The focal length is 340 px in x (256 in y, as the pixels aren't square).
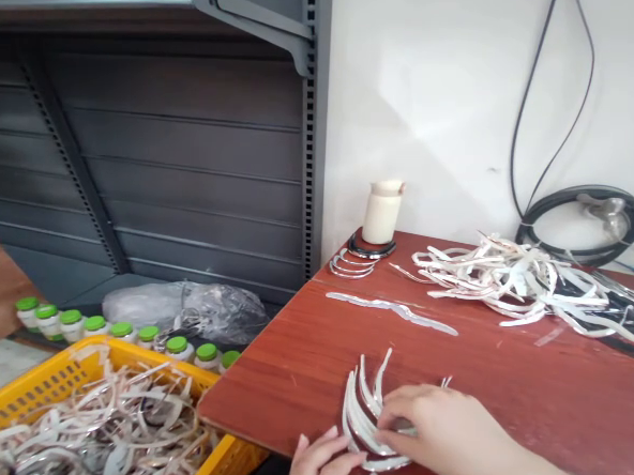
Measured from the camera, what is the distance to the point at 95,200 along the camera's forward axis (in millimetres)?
1053

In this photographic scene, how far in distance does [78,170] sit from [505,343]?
1148 mm

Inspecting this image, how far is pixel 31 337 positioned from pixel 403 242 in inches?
43.80

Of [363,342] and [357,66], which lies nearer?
[363,342]

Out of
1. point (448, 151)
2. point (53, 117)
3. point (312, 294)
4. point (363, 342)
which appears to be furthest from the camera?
point (53, 117)

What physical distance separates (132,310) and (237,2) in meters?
0.943

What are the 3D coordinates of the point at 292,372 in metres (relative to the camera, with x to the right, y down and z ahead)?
(-0.027, 0.219, 0.427)

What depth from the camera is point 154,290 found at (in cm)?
103.9

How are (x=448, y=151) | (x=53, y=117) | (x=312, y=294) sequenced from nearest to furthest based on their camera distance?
(x=312, y=294) < (x=448, y=151) < (x=53, y=117)

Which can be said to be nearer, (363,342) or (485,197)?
(363,342)

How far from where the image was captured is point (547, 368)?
42.5 centimetres

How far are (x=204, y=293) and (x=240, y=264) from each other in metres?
0.148

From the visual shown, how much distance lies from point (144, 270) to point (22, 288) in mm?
321

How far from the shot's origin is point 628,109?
47.9 cm

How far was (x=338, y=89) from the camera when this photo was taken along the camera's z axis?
0.641 m

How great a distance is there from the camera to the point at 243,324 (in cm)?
99.3

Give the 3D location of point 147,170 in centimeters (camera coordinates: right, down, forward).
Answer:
(-45.1, -24.1, 93.3)

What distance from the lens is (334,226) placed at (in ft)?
2.805

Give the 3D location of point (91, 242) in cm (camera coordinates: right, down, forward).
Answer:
(-73.7, 2.0, 117.9)

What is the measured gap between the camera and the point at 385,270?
631 mm

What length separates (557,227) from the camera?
2.193ft

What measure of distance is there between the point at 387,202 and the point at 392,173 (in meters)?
0.110
